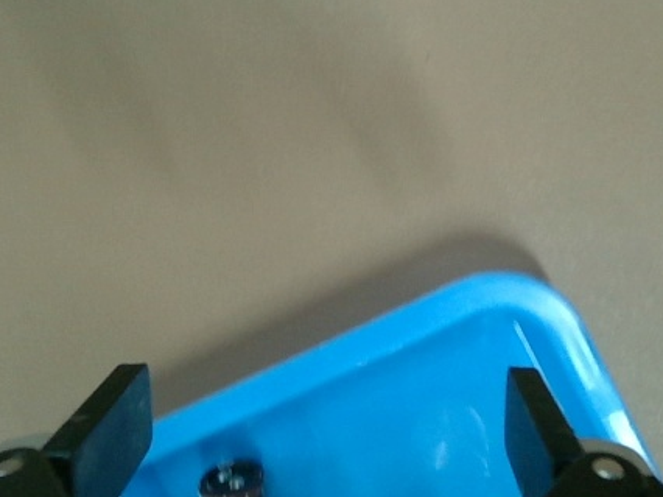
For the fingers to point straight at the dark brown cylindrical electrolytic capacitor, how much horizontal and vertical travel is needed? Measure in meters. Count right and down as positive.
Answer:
(-0.050, 0.087)
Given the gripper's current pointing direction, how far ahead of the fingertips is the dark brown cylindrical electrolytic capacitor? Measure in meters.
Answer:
0.095
